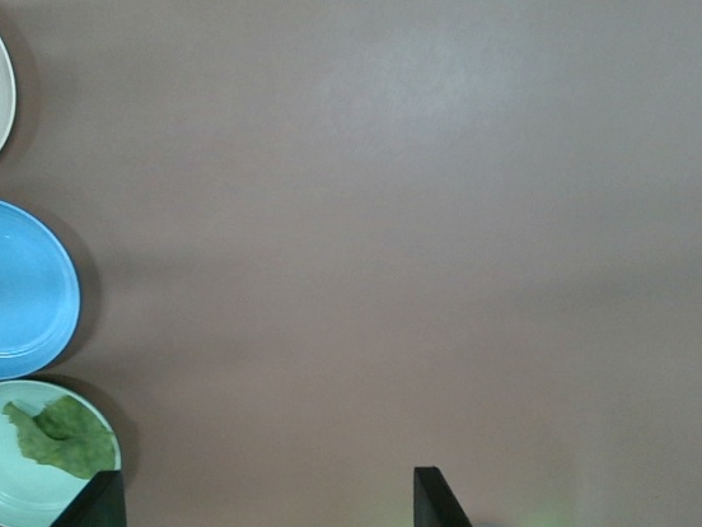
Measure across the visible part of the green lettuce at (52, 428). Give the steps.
Physical span ≈ 13.4 cm
Opposite edges: (2, 410), (114, 451)
Span in the image = √((114 − 2)² + (451 − 410)²) = 119 px
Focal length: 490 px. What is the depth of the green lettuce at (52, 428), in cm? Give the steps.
Depth = focal length × physical span / span in the image = 490 × 13.4 / 119 = 55.2 cm
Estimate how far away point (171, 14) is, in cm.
47.5
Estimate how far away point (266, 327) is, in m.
0.564
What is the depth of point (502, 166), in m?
0.532
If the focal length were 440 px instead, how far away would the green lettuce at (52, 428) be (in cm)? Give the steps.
Depth = focal length × physical span / span in the image = 440 × 13.4 / 119 = 49.5 cm
